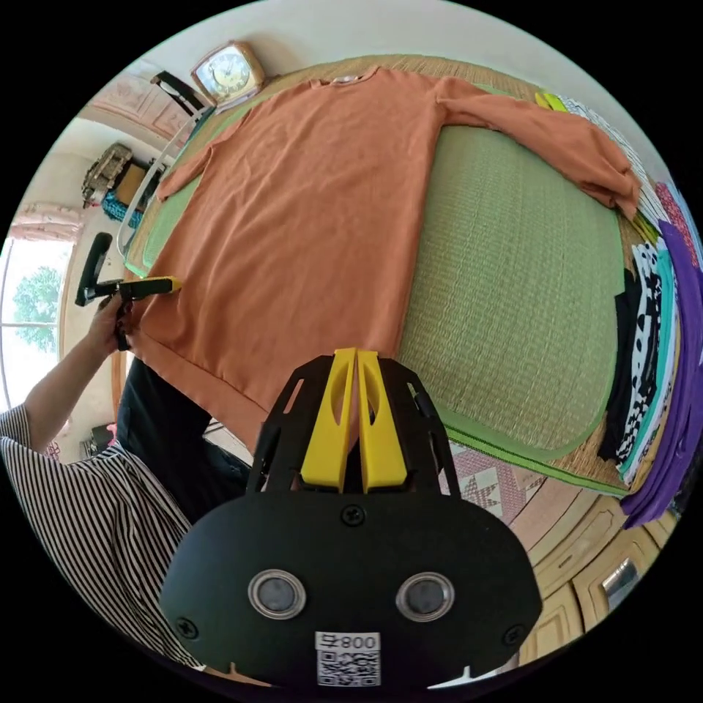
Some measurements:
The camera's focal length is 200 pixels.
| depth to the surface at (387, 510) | 1.8 inches |
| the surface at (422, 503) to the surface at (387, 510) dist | 0.4 inches |
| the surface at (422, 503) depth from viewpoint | 1.8 inches |
